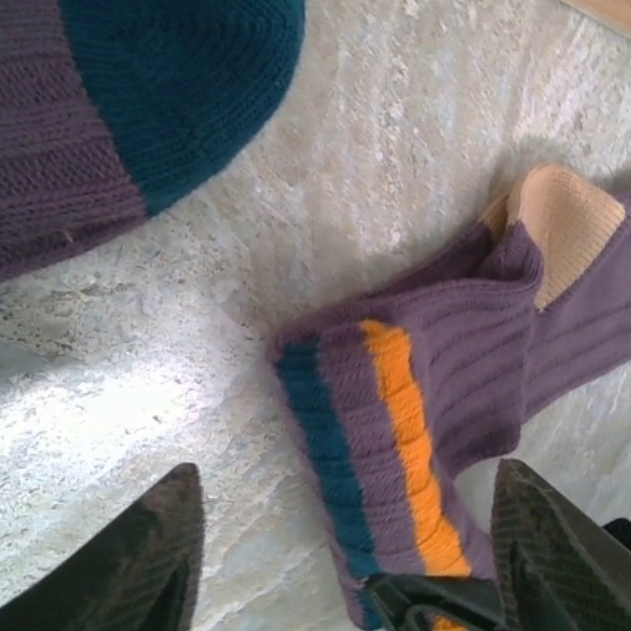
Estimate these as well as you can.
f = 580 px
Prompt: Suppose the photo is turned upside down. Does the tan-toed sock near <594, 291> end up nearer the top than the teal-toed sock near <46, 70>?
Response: yes

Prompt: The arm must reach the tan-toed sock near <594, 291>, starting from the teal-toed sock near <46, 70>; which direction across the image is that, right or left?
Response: right

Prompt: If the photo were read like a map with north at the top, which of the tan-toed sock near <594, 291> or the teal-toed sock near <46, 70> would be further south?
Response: the tan-toed sock

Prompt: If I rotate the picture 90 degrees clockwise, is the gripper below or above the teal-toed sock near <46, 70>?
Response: below

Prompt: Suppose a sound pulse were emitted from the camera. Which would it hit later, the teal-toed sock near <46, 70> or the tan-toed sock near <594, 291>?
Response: the tan-toed sock

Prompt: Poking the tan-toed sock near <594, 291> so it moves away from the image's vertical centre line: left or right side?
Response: left

